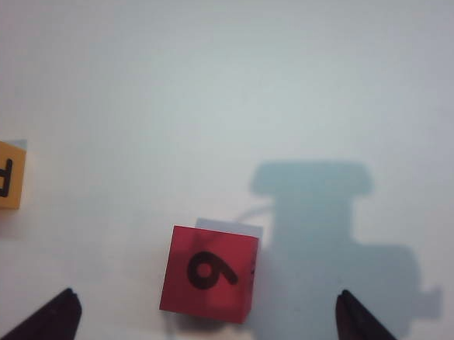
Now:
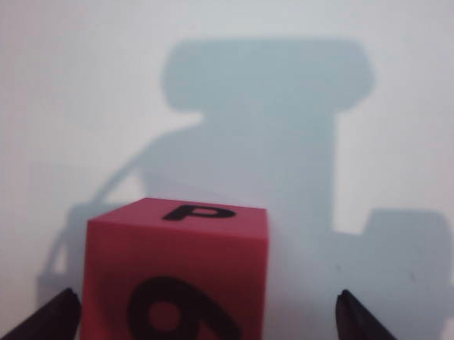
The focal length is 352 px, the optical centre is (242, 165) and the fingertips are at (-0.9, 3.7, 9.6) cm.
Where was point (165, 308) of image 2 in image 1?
[205, 266]
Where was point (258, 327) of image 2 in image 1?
[245, 277]
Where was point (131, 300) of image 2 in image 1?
[190, 262]
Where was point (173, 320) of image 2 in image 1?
[208, 272]
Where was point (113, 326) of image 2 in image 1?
[180, 274]
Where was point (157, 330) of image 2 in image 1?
[200, 276]
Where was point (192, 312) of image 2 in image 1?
[217, 268]
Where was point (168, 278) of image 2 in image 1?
[207, 252]
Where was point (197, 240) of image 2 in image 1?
[221, 235]
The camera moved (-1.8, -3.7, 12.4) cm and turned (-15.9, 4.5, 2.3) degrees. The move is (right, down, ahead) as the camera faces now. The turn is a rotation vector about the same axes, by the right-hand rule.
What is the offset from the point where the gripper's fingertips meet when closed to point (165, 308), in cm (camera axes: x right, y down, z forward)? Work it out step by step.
In image 1: (205, 266)
Lens distortion: small
With the camera's turn undone = (205, 266) rotated by (15.9, -4.5, -2.3) degrees = (181, 168)
Disparity in y = 168 - 308 = -140 px
Pixels from centre = 168 - 165 = 3 px
Depth = (focal length * move down - pixels from centre * move ahead) / disparity = (352 * (-3.7) - 3 * 12.4) / (-140) = (-1302.4 - 37.2) / (-140) = -1339.6 / (-140) = 9.6 cm
Right of the camera = (x - centre x) * depth / focal length = (165 - 242) * 9.6 / 352 = -2.1 cm
Down from the camera = (y - centre y) * depth / focal length = (308 - 165) * 9.6 / 352 = 3.9 cm
From the fingertips = (right, down, depth) - fingertips = (-2.1, 3.9, 9.6) - (-0.9, 3.7, 9.6) = (-1.2, 0.2, 0.0) cm
Between the fingers? yes
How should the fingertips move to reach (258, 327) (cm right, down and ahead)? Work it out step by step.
In image 1: (245, 277)
Lens distortion: small
With the camera's turn undone = (245, 277) rotated by (15.9, -4.5, -2.3) degrees = (220, 176)
Disparity in y = 176 - 327 = -151 px
Pixels from centre = 176 - 165 = 11 px
Depth = (focal length * move down - pixels from centre * move ahead) / disparity = (352 * (-3.7) - 11 * 12.4) / (-151) = (-1302.4 - 136.4) / (-151) = -1438.8 / (-151) = 9.5 cm
Right of the camera = (x - centre x) * depth / focal length = (258 - 242) * 9.5 / 352 = 0.4 cm
Down from the camera = (y - centre y) * depth / focal length = (327 - 165) * 9.5 / 352 = 4.4 cm
From the fingertips = (right, down, depth) - fingertips = (0.4, 4.4, 9.5) - (-0.9, 3.7, 9.6) = (1.3, 0.7, -0.1) cm
Between the fingers? yes
